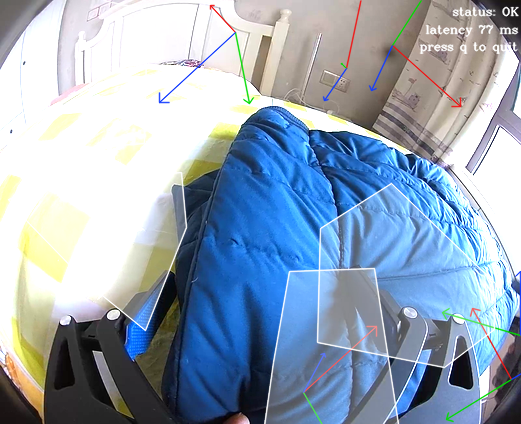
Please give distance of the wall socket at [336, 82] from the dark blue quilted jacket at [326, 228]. 1212 millimetres
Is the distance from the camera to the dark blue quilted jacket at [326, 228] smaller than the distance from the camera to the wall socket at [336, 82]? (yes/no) yes
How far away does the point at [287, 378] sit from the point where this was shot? 65 millimetres
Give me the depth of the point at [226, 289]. 82 millimetres
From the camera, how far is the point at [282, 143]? 164 millimetres
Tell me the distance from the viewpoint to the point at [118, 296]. 92 millimetres
